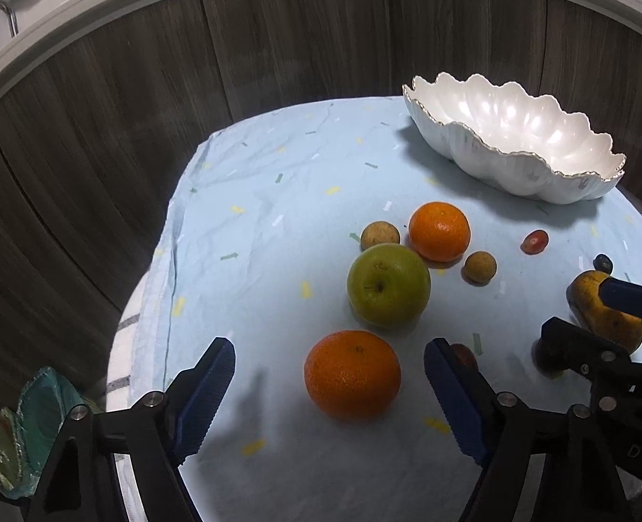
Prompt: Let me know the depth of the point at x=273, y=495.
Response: Around 110 millimetres.

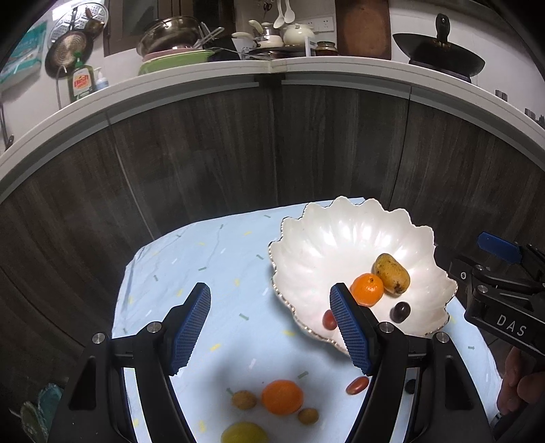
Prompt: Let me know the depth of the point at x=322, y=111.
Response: Around 453 millimetres.

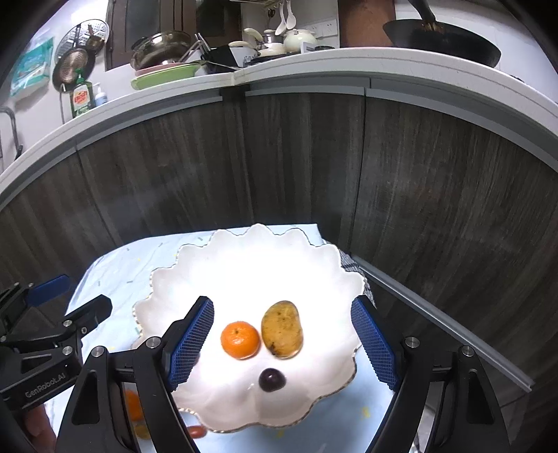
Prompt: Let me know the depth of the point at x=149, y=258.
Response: Around 385 millimetres.

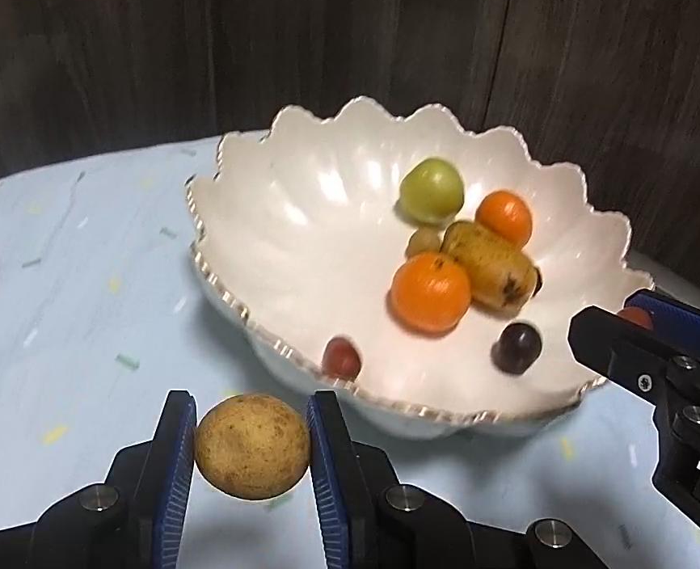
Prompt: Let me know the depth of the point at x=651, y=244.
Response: Around 472 millimetres.

